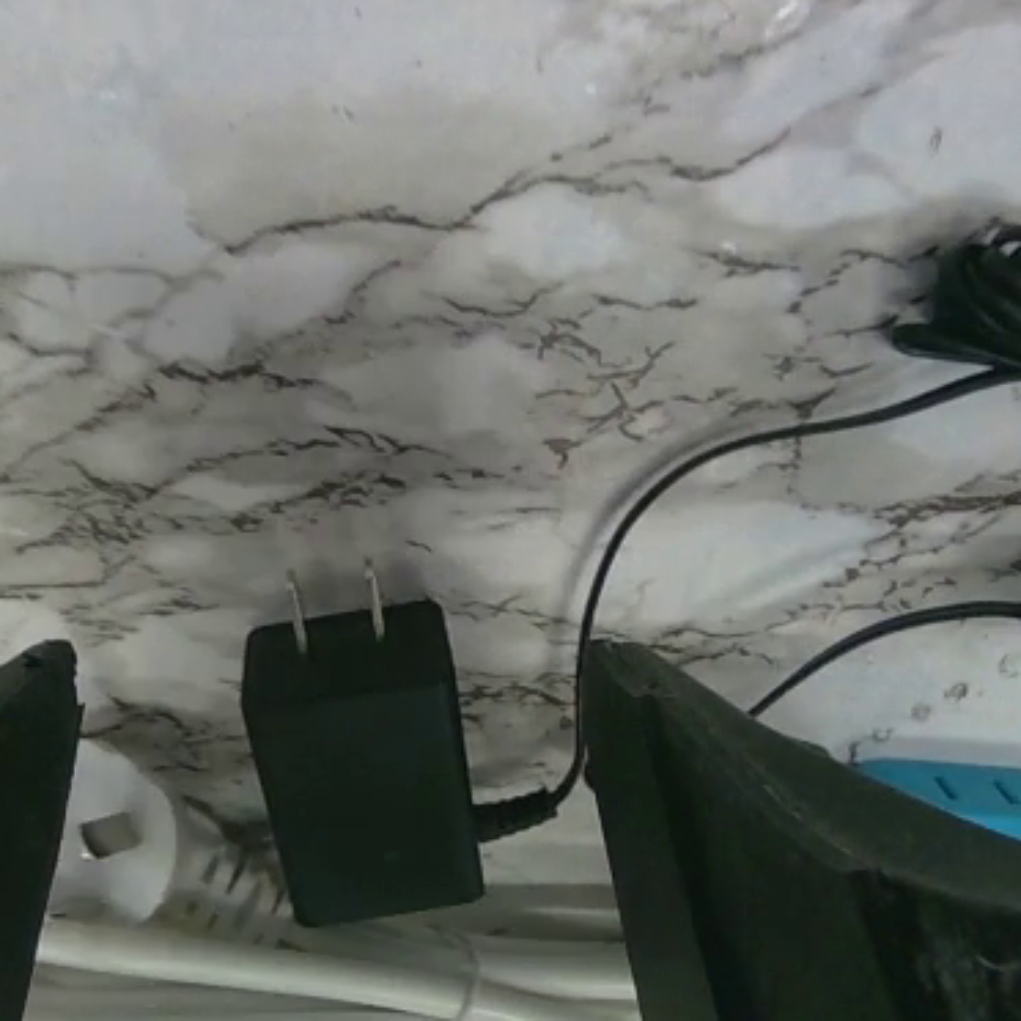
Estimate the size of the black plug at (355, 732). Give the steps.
Actual span ≈ 5.3 cm
Edge pixels: (335, 617), (388, 914)
Apparent span = √((388 − 335)² + (914 − 617)²) = 302 px
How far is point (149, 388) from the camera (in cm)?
17.2
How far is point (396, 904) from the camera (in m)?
0.19
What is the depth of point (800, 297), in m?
0.17
